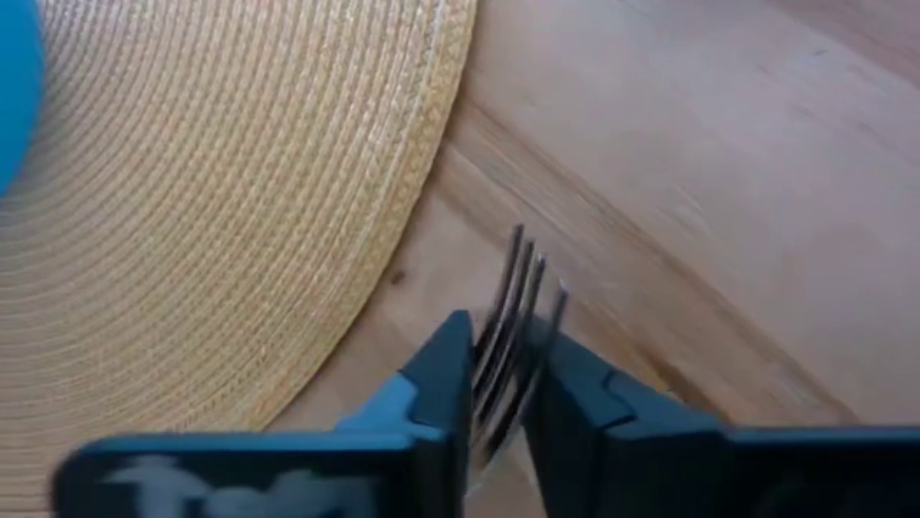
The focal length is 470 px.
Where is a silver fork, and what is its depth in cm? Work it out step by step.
Pixel: (509, 359)
Opposite edges: (473, 472), (544, 256)
Size in pixels = sqrt((544 - 473)^2 + (472 - 256)^2) = 227 px
Real size ≈ 5.3 cm
Distance = focal length * real size / size in pixels = 470 * 5.3 / 227 = 11.0 cm
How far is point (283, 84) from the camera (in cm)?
13.5
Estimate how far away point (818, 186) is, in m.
0.092
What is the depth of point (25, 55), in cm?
16.6
